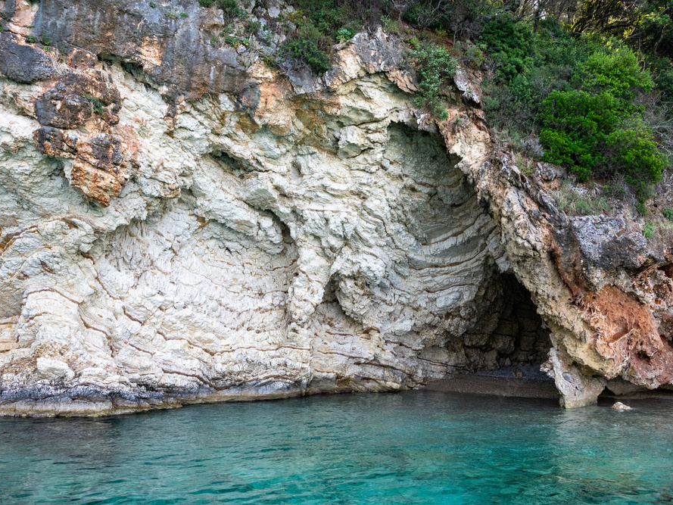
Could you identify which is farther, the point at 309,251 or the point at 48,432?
the point at 309,251

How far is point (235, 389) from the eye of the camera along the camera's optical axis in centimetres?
1367

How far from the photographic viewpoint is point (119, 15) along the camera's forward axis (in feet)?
40.0

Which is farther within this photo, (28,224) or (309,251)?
(309,251)

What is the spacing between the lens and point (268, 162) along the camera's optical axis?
14.5 meters

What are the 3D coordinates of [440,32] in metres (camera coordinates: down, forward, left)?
(-6.81, 15.42, -3.21)

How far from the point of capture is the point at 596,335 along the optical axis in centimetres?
1283

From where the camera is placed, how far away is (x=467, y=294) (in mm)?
16051

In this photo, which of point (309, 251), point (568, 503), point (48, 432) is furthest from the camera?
point (309, 251)

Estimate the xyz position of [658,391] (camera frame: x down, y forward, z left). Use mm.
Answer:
(3935, 14277, -9134)

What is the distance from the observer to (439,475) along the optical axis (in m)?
7.75

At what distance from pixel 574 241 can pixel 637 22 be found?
1171 centimetres

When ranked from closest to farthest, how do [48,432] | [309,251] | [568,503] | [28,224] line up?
[568,503]
[48,432]
[28,224]
[309,251]

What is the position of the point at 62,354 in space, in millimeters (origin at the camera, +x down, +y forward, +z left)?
(2328, 11102, 6244)

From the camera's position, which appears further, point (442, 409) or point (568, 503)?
point (442, 409)

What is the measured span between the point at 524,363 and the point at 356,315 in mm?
6889

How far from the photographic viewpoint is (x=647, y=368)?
43.6ft

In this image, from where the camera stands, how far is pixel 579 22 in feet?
65.8

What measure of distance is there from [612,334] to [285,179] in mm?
9779

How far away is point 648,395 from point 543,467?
8167 millimetres

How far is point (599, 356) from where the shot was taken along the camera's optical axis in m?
12.9

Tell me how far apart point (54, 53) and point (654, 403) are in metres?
17.5

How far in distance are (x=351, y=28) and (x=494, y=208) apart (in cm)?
648
